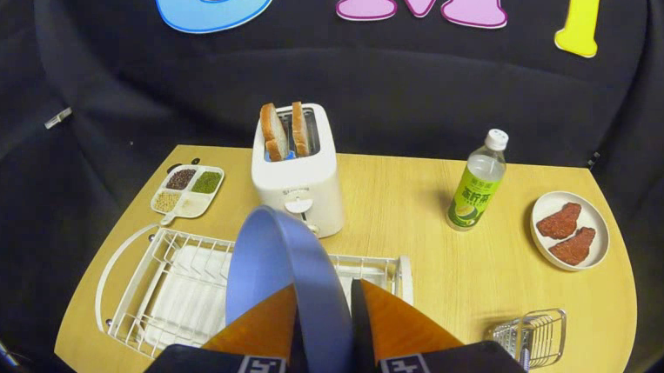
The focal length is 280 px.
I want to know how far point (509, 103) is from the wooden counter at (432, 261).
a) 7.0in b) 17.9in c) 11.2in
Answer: b
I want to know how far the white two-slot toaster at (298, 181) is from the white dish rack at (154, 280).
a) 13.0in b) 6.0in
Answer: a
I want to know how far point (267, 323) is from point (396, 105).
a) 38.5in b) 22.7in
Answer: b
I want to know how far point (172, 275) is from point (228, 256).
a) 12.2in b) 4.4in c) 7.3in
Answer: b
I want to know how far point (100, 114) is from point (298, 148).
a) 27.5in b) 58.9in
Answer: a
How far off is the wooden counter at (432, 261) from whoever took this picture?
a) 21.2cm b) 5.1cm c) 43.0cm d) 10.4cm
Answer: c
